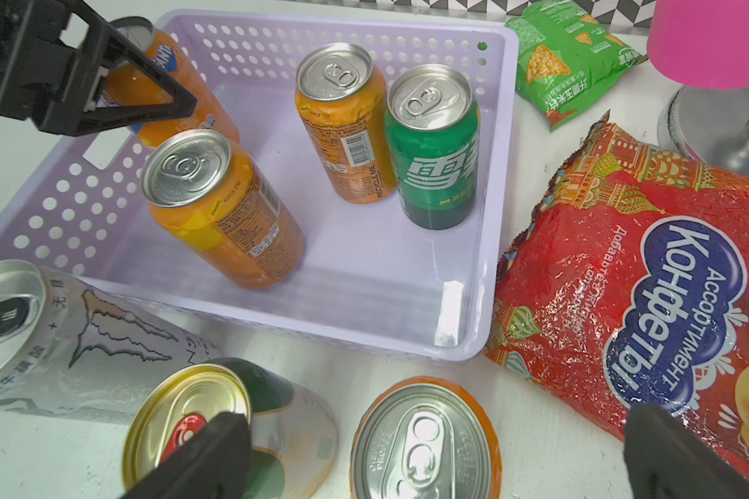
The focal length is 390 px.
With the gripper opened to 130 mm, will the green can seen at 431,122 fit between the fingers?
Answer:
Yes
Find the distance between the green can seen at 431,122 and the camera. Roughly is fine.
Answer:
The camera is 240 mm from the green can seen at 431,122.
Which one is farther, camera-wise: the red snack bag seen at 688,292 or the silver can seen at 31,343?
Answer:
Farther: the red snack bag
